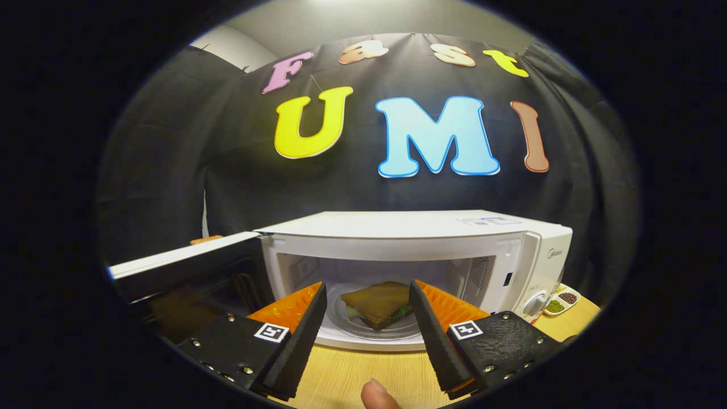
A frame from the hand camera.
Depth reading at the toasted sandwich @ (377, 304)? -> 25.4 centimeters
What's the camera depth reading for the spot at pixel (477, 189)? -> 44.1 centimeters
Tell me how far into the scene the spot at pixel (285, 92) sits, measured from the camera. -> 57.2 centimeters
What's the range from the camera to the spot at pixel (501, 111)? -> 39.4 centimeters
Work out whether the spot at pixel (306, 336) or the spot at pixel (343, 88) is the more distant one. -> the spot at pixel (343, 88)
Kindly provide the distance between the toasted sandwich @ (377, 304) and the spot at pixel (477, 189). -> 41.1 centimeters
